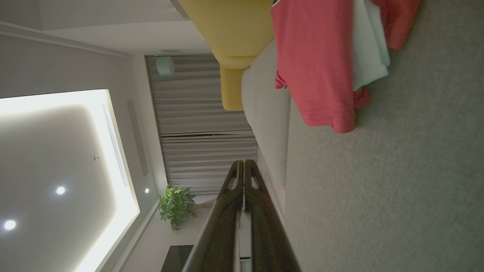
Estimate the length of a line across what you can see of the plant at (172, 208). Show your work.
Physical size: about 65.7 cm
Endpoints: (161, 217), (191, 194)
Apparent size = sqrt((191 - 161)^2 + (217 - 194)^2) = 38 px
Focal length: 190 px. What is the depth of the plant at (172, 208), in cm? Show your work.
Distance = focal length * physical size / apparent size = 190 * 65.7 / 38 = 328.5 cm
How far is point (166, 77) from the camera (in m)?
3.447
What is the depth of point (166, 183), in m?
4.121
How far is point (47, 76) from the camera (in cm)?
179.6
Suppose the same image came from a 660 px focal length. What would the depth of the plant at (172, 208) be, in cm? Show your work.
Distance = focal length * physical size / apparent size = 660 * 65.7 / 38 = 1141.1 cm
